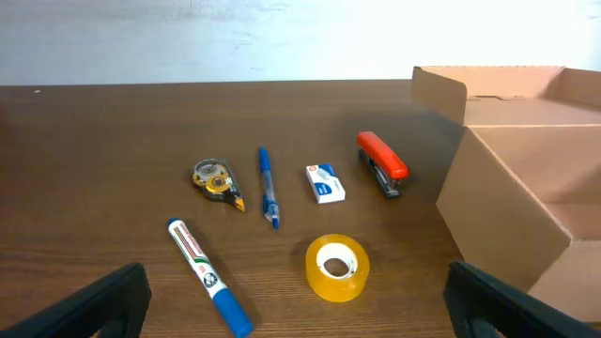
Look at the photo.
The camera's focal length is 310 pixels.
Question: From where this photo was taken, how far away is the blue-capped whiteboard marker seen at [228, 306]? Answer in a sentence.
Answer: I'd say 0.234 meters.

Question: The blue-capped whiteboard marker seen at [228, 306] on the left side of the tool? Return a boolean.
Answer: True

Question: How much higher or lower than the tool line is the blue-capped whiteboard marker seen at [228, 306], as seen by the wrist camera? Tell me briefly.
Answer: Around 0.125 meters down, I think.

